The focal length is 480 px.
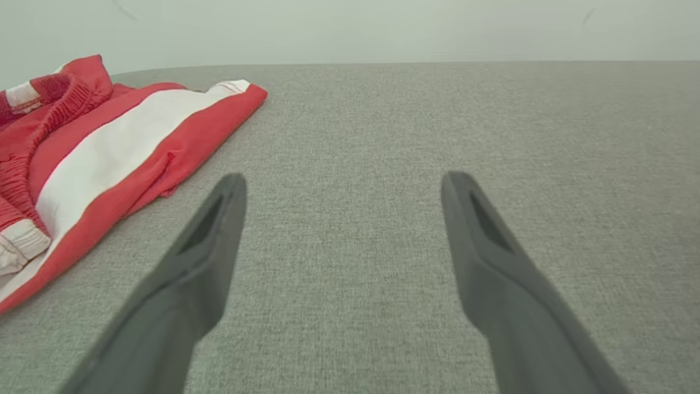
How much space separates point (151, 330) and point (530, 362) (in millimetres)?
56

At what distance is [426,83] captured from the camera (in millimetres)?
390

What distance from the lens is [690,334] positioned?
19.8 cm

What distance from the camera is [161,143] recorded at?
0.952 feet

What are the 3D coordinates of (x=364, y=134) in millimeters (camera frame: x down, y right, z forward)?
(-43, 11, 318)

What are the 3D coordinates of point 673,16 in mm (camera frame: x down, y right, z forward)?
(-223, 400, 566)

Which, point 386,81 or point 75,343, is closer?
point 75,343

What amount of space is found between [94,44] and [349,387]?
1.915 feet

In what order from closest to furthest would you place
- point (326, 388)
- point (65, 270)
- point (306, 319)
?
point (326, 388) < point (306, 319) < point (65, 270)

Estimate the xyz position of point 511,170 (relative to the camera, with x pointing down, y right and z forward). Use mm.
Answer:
(-16, 97, 280)

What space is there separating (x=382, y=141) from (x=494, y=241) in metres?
0.227

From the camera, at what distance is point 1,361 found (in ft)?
0.657

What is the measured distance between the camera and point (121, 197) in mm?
257

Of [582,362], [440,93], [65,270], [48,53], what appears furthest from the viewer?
[48,53]

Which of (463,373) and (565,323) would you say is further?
(463,373)

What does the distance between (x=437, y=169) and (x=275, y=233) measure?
0.104 meters

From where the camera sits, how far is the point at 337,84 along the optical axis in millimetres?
392

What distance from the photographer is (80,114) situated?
31.3 centimetres

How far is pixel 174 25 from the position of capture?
1.878 feet

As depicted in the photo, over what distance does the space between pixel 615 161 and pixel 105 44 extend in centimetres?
58.9

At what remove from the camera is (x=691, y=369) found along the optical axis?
7.37 inches

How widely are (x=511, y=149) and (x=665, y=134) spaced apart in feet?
0.356

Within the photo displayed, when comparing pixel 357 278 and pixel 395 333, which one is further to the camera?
pixel 357 278
